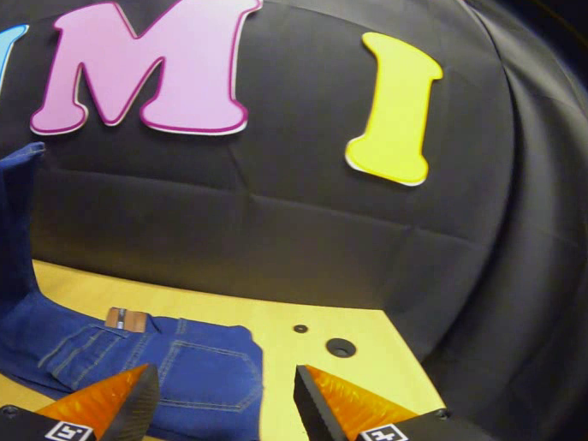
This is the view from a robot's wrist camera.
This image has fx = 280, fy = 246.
Distance of the surface at (285, 198) from the lens? I need it in meters. Reply in plain English.
0.425m from the camera.
Is the surface at (267, 182) in front of the surface at (447, 249), as seen from the camera? True or false?
True
Is the surface at (329, 384) more than 0.21m from where the picture was taken? True or false?
False
The surface at (101, 121) or the surface at (76, 322), farther from camera? Reply in plain English.
The surface at (101, 121) is the farther one.
Compute the norm of the vector from the surface at (267, 182) to the surface at (447, 249). I need it in meters. Reply in plain English.
The distance is about 0.399m.
From this vantage point, how far off is the surface at (254, 102)? I need it in meters. Reply in plain English.
That's 0.361m.
In three-dimensional space, how far apart are the surface at (101, 121) and the surface at (329, 384)? I need it in meters. Reply in plain English.
It's about 0.460m.
Quick check: how far is the surface at (285, 198) from the surface at (76, 322)? I need it in meters. Reply in plain English.
Approximately 0.385m.
